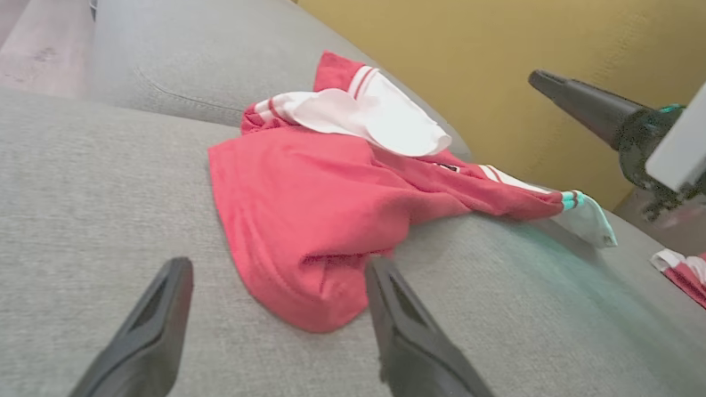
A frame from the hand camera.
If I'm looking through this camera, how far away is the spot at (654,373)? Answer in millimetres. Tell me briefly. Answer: 270 mm from the camera.
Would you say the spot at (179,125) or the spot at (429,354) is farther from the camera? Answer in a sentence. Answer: The more distant is the spot at (179,125).
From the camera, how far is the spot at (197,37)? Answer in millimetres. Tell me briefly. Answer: Somewhere near 586 mm.
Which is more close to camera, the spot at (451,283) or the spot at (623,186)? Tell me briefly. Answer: Looks like the spot at (451,283).
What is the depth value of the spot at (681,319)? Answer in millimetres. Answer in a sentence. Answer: The spot at (681,319) sits about 365 mm away.
